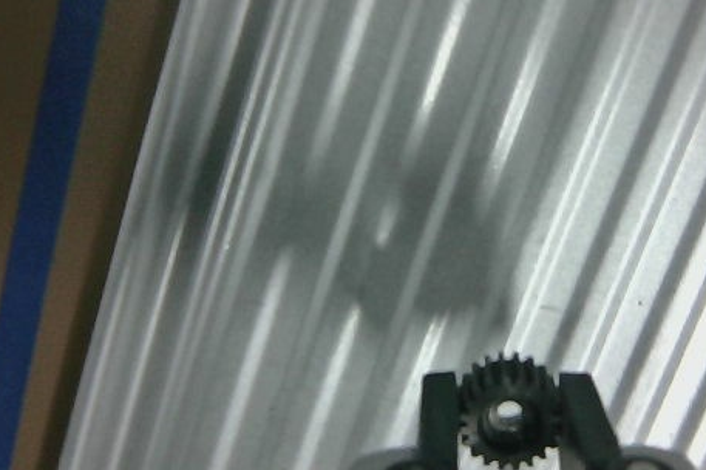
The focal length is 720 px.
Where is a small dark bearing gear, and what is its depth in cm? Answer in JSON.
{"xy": [510, 408], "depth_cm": 15.0}
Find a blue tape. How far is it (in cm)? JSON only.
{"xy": [40, 207], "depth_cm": 16.6}
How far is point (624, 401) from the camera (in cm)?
18.2
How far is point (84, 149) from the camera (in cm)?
16.4
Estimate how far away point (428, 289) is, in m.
0.173
